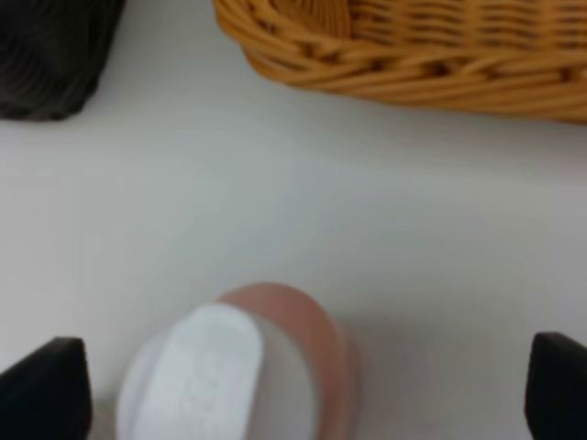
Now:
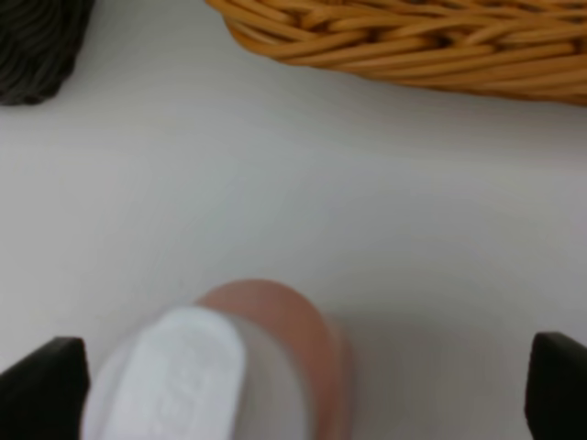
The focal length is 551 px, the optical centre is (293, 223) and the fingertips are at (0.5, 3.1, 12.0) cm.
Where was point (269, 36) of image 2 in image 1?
[283, 65]
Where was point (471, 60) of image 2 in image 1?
[467, 88]
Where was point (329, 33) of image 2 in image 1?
[338, 63]
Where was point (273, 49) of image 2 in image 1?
[287, 76]
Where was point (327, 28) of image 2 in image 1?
[337, 59]
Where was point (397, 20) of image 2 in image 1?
[400, 52]
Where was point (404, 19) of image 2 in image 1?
[406, 51]
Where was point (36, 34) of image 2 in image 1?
[64, 59]
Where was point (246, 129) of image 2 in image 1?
[259, 145]
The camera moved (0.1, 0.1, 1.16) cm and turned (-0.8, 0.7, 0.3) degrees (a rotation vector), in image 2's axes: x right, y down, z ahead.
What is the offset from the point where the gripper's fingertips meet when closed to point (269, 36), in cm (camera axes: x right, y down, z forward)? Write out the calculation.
Match in image 1: (283, 65)
Lens distortion: small
Without the rotation = (283, 65) rotated by (0.8, -0.7, -0.3) degrees = (275, 57)
Disparity in y = 57 - 36 = 21 px
Pixels from centre = 57 - 223 = -166 px
Depth = (focal length × move down - pixels from centre × move ahead) / disparity = (551 × 0.1 - (-166) × 1.16) / 21 = (55.1 - (-192.56)) / 21 = 247.66 / 21 = 11.8 cm
Right of the camera = (x - centre x) × depth / focal length = (269 - 293) × 11.8 / 551 = -0.5 cm
Down from the camera = (y - centre y) × depth / focal length = (36 - 223) × 11.8 / 551 = -4.0 cm
From the fingertips = (right, down, depth) - fingertips = (-0.5, -4.0, 11.8) - (0.5, 3.1, 12.0) = (-1.0, -7.1, -0.2) cm
Between the fingers? no
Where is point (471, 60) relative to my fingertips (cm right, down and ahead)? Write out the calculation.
Match in image 1: (467, 88)
Lens distortion: small
Without the rotation = (467, 88) rotated by (0.8, -0.7, -0.3) degrees = (459, 79)
Disparity in y = 79 - 60 = 19 px
Pixels from centre = 79 - 223 = -144 px
Depth = (focal length × move down - pixels from centre × move ahead) / disparity = (551 × 0.1 - (-144) × 1.16) / 19 = (55.1 - (-167.04)) / 19 = 222.14 / 19 = 11.7 cm
Right of the camera = (x - centre x) × depth / focal length = (471 - 293) × 11.7 / 551 = 3.8 cm
Down from the camera = (y - centre y) × depth / focal length = (60 - 223) × 11.7 / 551 = -3.5 cm
From the fingertips = (right, down, depth) - fingertips = (3.8, -3.5, 11.7) - (0.5, 3.1, 12.0) = (3.3, -6.6, -0.3) cm
Between the fingers? no
